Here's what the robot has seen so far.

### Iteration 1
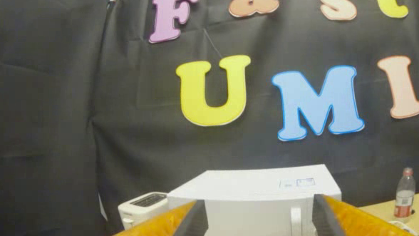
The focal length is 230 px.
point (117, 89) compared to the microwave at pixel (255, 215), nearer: The microwave at pixel (255, 215).
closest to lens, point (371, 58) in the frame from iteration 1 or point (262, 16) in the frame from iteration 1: Point (371, 58) in the frame from iteration 1.

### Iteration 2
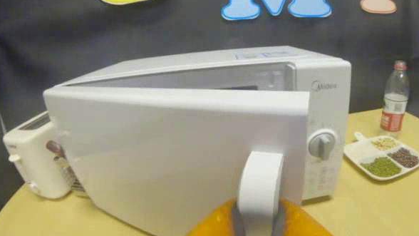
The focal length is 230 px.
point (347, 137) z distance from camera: 56cm.
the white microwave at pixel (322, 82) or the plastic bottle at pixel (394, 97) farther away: The plastic bottle.
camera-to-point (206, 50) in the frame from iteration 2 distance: 70cm.

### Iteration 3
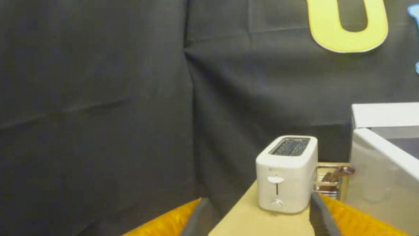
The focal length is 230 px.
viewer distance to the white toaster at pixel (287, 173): 51cm.
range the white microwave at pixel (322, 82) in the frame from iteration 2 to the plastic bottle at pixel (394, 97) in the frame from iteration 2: 38cm.
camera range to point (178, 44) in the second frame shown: 69cm.
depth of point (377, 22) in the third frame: 62cm.
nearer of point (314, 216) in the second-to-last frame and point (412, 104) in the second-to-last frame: Point (314, 216) in the second-to-last frame.
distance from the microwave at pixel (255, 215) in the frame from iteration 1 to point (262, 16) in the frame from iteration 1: 100cm.
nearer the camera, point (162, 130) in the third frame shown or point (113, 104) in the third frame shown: Point (113, 104) in the third frame shown.
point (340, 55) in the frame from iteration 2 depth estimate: 67cm.
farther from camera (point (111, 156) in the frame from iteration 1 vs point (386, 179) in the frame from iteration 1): Point (111, 156) in the frame from iteration 1.
